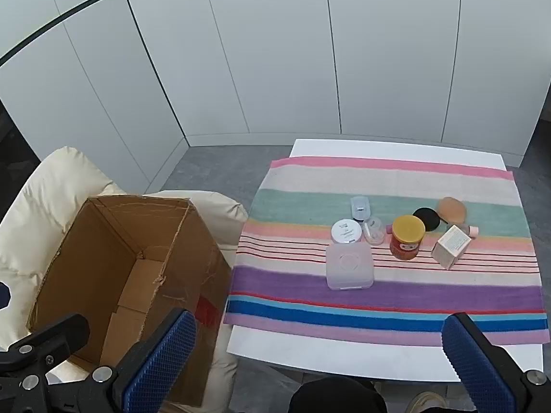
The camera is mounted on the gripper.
Input: From a fixed spot the same distance from both, which of the striped cloth at x=279, y=292 or the yellow-lidded jar would need more zoom to fill the frame?
[A] the striped cloth
[B] the yellow-lidded jar
Output: [B]
Input: When sorting by increasing size, is it an error if the yellow-lidded jar comes earlier than the striped cloth at x=279, y=292?
[A] no
[B] yes
Output: [A]
